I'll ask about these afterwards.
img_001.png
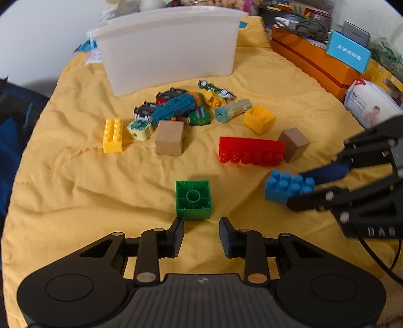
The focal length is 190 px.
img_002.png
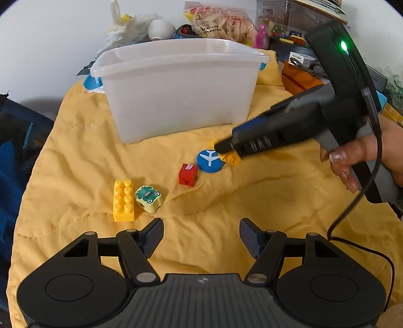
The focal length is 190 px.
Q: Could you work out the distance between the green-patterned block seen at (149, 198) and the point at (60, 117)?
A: 316 mm
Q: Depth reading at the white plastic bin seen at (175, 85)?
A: 236 mm
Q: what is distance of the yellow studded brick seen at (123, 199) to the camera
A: 198 mm
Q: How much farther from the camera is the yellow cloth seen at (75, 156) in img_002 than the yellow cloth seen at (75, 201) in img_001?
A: 76 mm
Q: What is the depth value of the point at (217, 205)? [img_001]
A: 176 mm
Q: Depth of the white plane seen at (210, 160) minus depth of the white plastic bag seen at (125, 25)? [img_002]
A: -127 mm
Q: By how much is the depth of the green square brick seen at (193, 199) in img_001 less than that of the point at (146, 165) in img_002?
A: 101 mm
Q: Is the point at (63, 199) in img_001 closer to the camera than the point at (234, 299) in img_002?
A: no
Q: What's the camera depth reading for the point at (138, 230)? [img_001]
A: 158 mm
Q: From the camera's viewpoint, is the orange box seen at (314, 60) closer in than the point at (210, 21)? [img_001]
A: no
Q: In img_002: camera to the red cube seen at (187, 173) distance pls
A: 228 mm
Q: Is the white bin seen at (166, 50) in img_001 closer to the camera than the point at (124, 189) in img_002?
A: no
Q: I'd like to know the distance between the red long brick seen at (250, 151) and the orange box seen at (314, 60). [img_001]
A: 356 mm
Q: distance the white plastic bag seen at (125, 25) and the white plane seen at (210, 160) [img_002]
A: 506 mm
